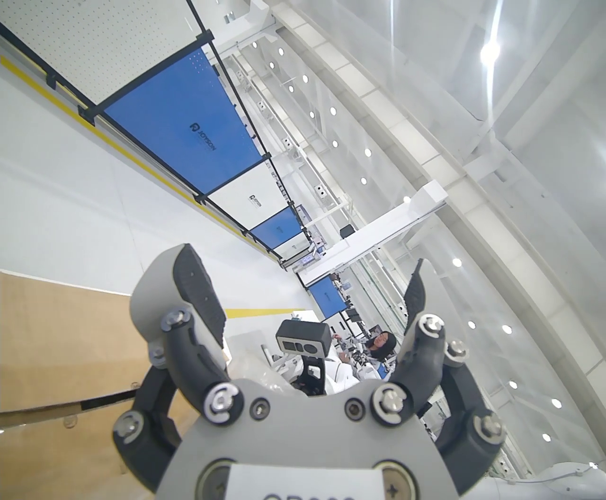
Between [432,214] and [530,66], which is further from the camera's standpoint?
[432,214]

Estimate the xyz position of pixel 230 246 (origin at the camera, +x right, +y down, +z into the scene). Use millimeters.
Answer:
(-1144, -50, 3306)

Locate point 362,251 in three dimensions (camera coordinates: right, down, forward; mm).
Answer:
(1800, 30, 7621)

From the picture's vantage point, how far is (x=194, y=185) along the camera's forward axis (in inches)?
109.83

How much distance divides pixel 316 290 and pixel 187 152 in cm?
684.4

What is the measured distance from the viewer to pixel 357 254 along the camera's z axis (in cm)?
762.6

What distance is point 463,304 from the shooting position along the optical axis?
349.88 inches

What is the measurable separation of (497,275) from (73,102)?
32.702 ft

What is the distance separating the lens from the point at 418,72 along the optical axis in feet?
23.45

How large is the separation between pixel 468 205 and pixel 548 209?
6.615ft

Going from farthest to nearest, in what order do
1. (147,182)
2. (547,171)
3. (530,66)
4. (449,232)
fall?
(449,232) > (547,171) > (530,66) > (147,182)

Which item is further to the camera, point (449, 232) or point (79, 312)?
point (449, 232)

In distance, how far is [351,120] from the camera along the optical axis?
9118 mm

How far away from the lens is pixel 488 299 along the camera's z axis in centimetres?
780.2

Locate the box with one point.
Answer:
(57, 341)

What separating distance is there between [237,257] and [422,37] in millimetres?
8506

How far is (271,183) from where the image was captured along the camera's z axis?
3.54 m

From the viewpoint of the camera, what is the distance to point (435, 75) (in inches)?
267.27
